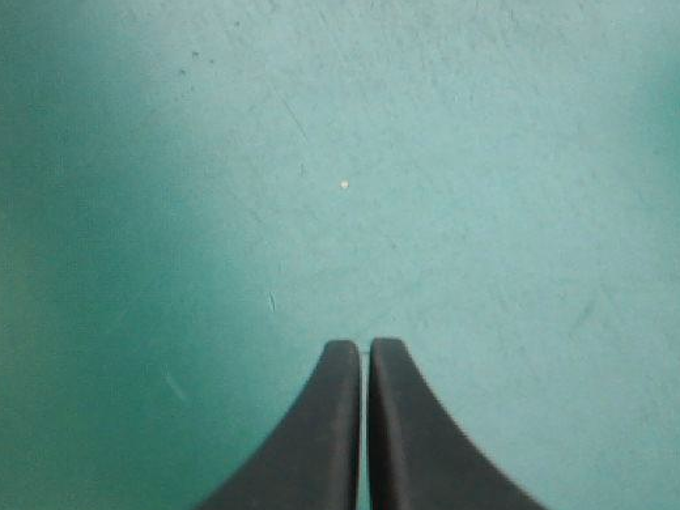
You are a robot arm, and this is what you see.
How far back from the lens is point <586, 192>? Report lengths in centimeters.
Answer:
32.7cm
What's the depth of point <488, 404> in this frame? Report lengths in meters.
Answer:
0.290m
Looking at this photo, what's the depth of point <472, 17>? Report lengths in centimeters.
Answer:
36.9cm
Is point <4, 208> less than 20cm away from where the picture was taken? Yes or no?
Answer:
no
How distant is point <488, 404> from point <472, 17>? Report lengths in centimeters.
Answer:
22.0cm
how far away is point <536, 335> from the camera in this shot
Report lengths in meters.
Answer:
0.301m
